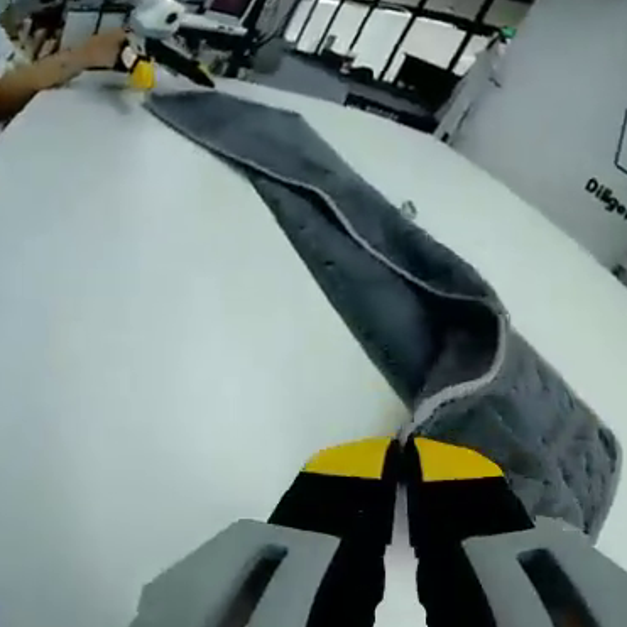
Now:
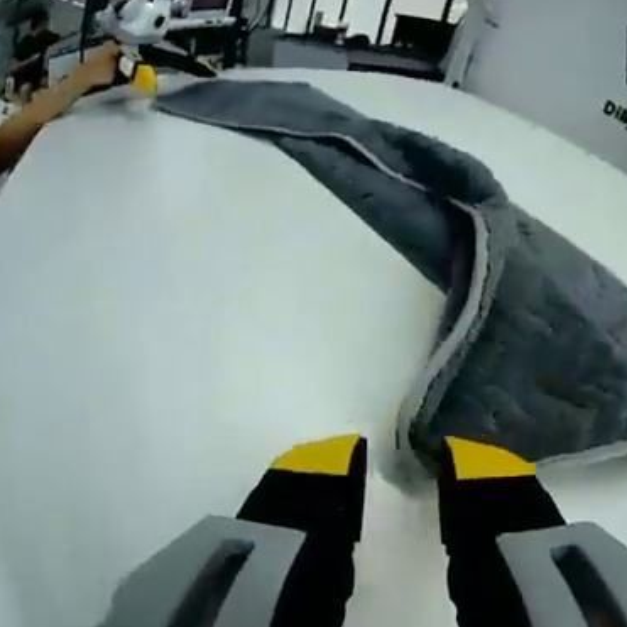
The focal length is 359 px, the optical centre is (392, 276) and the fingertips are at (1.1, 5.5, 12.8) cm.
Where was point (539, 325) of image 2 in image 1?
[492, 411]
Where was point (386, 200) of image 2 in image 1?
[348, 271]
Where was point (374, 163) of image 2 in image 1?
[346, 228]
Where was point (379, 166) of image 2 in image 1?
[350, 232]
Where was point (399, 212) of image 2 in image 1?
[360, 286]
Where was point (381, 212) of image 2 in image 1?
[340, 283]
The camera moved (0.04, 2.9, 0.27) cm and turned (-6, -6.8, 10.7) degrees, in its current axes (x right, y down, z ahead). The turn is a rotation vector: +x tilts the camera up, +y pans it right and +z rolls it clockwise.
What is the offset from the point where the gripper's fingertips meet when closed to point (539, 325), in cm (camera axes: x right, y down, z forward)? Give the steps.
In image 1: (492, 411)
Lens distortion: too large to triangulate
Depth by eye ~ 19.3 cm
Right of the camera ~ 8.5 cm
Down from the camera ~ 2.8 cm
From the fingertips = (right, down, depth) - fingertips = (8.5, 2.8, 19.3) - (1.1, 5.5, 12.8) = (7.4, -2.7, 6.5) cm
Between the fingers? no
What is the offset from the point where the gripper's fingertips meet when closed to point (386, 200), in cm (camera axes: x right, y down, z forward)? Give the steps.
In image 1: (348, 271)
Lens distortion: small
With the camera's turn undone = (348, 271) rotated by (6, 6.8, -10.7) degrees = (387, 238)
Parallax in y = 238 - 200 = 38 px
Pixels from centre = 238 - 276 = -38 px
Depth = (focal length * move down - pixels from centre * move ahead) / parallax = (359 * 2.9 - (-38) * 0.27) / 38 = (1041.1 - (-10.26)) / 38 = 1051.36 / 38 = 27.7 cm
Right of the camera = (x - centre x) * depth / focal length = (386 - 392) * 27.7 / 359 = -0.5 cm
Down from the camera = (y - centre y) * depth / focal length = (200 - 276) * 27.7 / 359 = -5.9 cm
From the fingertips = (right, down, depth) - fingertips = (-0.5, -5.9, 27.7) - (1.1, 5.5, 12.8) = (-1.6, -11.4, 14.9) cm
Between the fingers? no
